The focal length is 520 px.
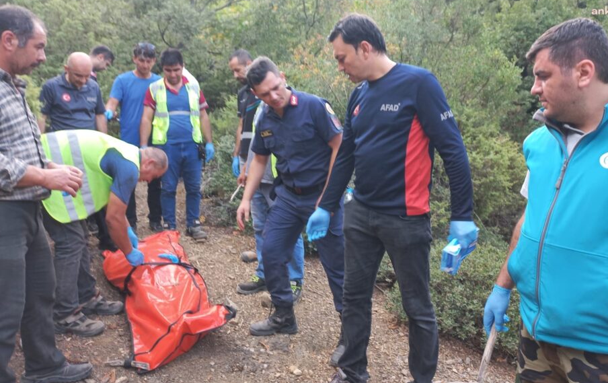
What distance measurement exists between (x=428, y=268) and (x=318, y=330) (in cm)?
150

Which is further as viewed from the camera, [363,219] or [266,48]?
[266,48]

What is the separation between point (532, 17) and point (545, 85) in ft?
45.2

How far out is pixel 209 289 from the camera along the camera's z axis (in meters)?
4.49

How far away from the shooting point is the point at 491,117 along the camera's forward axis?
8393 millimetres

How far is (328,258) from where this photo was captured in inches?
137

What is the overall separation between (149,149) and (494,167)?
486 cm

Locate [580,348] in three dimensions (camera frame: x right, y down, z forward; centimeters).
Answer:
(91, 52, 171)

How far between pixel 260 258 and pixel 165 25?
705 centimetres

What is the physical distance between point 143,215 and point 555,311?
17.5ft

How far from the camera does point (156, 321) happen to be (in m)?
3.30

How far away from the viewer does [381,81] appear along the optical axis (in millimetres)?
2580

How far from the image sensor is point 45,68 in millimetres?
8794

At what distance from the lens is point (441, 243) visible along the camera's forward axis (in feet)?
18.1

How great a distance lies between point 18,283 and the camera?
8.43 ft

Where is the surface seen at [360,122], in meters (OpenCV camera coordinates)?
(0.29, -0.36, 2.67)

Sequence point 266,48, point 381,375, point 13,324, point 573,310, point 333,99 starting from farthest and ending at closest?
point 266,48 > point 333,99 > point 381,375 > point 13,324 > point 573,310

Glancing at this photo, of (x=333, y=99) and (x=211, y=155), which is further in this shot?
(x=333, y=99)

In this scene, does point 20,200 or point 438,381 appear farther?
point 438,381

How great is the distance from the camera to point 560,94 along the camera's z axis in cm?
171

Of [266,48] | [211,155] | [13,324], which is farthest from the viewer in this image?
[266,48]

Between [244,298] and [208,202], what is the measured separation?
2.65 metres

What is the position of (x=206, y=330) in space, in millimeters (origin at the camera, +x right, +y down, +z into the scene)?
(-608, 862, 3265)
